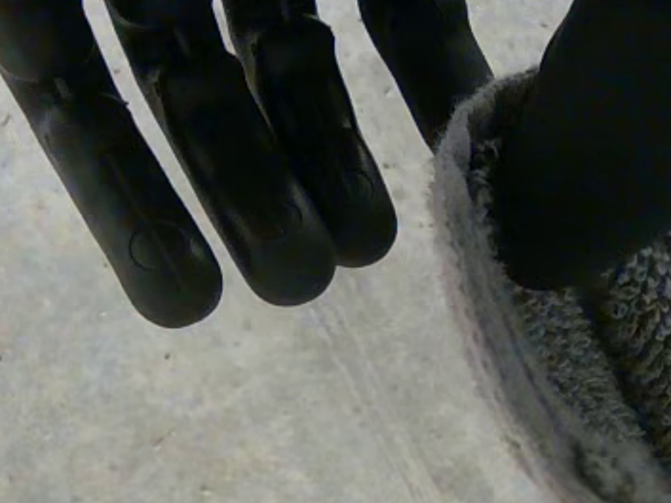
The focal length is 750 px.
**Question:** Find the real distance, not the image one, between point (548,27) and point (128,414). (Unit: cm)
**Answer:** about 55.0 centimetres

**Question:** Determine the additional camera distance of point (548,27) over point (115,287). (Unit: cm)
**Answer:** about 16.3 centimetres

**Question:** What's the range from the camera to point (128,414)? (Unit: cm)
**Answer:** about 58.1 centimetres

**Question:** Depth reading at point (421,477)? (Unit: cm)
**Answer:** about 62.5 centimetres

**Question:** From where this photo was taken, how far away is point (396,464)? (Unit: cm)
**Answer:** about 62.3 centimetres

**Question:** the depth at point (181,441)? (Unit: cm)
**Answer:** about 58.6 centimetres

